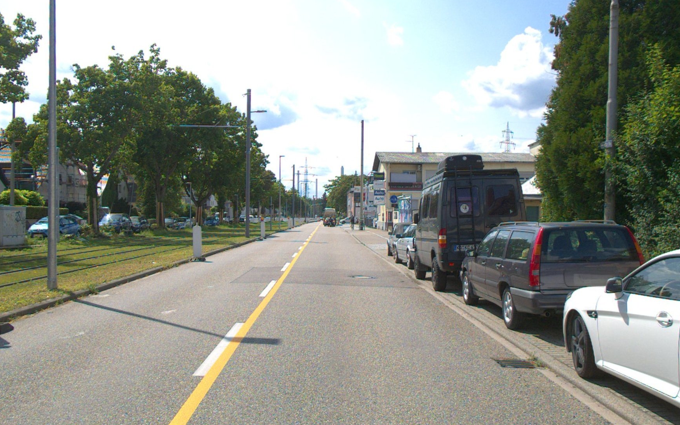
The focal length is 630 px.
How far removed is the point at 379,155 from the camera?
72509 millimetres

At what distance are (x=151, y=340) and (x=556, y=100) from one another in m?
19.4

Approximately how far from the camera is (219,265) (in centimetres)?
1943

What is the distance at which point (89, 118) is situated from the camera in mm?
36993

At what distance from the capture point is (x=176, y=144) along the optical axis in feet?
181

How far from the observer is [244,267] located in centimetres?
1858

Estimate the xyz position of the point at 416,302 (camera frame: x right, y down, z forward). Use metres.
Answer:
(1.40, 1.58, 11.55)

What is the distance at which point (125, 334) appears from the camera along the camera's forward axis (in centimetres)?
784

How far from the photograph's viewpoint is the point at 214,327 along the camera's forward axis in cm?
830

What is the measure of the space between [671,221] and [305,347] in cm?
1367

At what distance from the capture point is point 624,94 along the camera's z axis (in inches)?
813

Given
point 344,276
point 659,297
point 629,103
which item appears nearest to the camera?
point 659,297

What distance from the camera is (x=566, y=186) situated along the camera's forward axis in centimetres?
2124

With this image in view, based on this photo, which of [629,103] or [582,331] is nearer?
[582,331]

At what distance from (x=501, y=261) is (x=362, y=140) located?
65.2 m

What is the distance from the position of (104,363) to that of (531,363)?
4.47m

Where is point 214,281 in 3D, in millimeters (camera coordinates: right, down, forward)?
(-2856, 1501, 14286)

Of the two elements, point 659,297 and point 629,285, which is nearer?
point 659,297

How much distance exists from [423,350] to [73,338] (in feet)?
13.8

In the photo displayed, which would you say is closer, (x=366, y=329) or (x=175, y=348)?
(x=175, y=348)

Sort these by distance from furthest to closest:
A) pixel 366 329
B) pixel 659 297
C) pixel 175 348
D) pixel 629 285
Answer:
1. pixel 366 329
2. pixel 175 348
3. pixel 629 285
4. pixel 659 297

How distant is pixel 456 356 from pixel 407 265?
46.3 feet

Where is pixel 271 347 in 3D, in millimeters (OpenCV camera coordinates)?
(-771, 1458, 7129)
